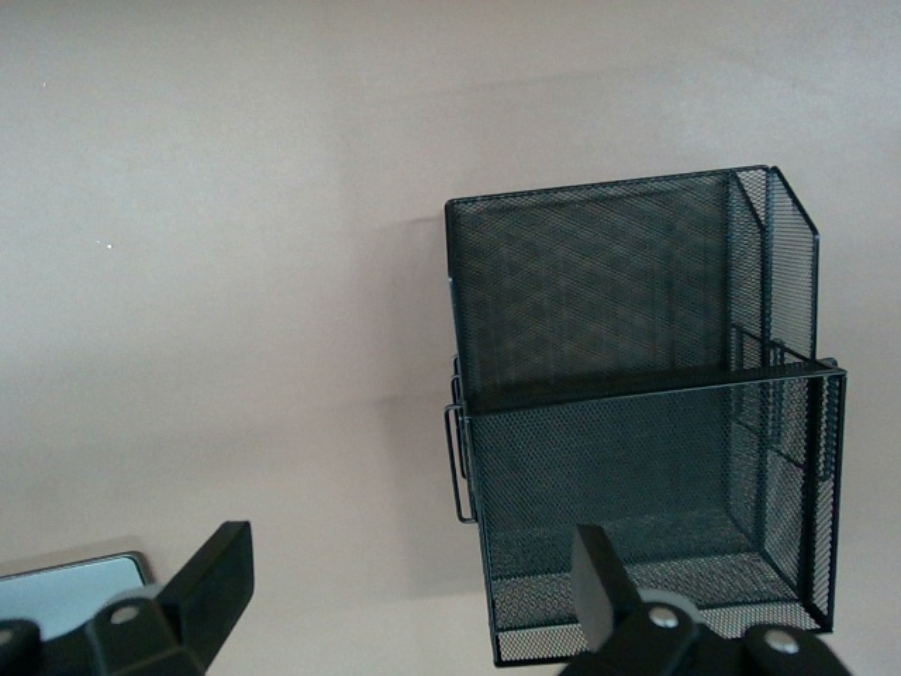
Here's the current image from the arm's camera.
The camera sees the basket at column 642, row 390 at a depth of 350 millimeters.
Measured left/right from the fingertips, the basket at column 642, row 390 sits 134 millimeters right.
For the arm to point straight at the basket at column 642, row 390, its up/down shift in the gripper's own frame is 6 millimeters up.
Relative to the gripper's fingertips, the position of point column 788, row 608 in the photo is lower.
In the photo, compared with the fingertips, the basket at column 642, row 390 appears higher.
